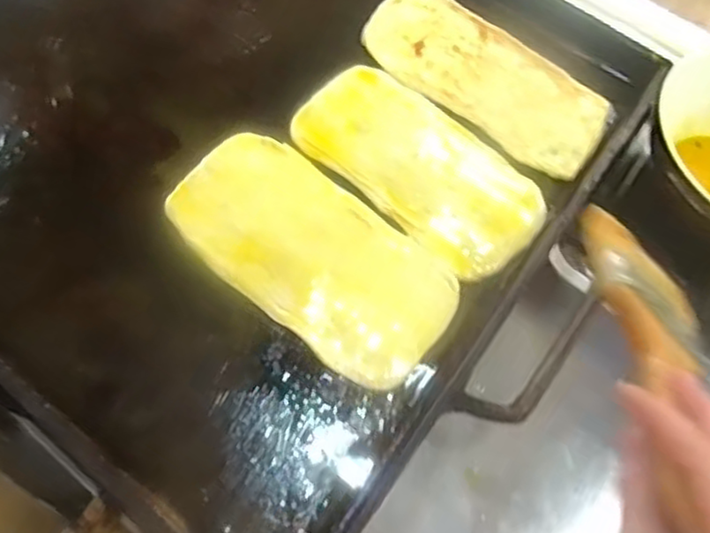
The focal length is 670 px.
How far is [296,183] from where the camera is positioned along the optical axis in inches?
18.74

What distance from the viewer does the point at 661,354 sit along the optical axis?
356 millimetres

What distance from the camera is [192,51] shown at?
0.52m

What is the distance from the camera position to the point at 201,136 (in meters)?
0.49

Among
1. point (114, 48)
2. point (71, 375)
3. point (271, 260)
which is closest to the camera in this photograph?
point (71, 375)

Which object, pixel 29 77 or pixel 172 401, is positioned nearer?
pixel 172 401

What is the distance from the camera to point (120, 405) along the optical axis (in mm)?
410

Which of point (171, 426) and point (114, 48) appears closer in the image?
point (171, 426)

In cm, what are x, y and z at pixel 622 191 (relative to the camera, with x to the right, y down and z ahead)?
(22.6, -7.0, 62.2)

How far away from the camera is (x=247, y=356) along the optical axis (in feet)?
1.44

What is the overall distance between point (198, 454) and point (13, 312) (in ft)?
0.49

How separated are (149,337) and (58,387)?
6.3 centimetres

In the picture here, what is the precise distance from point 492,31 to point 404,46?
0.256 feet

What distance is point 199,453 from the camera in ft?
1.36

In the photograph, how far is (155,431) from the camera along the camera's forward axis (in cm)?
41.1

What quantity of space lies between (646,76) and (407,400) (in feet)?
1.01

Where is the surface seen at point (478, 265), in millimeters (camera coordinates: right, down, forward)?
(80, -4, 478)

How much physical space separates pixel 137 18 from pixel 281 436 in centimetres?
35.2

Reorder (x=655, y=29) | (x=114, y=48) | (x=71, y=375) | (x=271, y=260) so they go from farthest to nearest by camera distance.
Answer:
(x=655, y=29) > (x=114, y=48) > (x=271, y=260) > (x=71, y=375)

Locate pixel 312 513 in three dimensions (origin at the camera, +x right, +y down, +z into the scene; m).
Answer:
(-0.029, 0.142, 0.417)

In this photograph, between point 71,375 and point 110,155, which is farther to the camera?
point 110,155

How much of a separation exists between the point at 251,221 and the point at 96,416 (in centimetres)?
15.9

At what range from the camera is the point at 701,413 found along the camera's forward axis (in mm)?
338
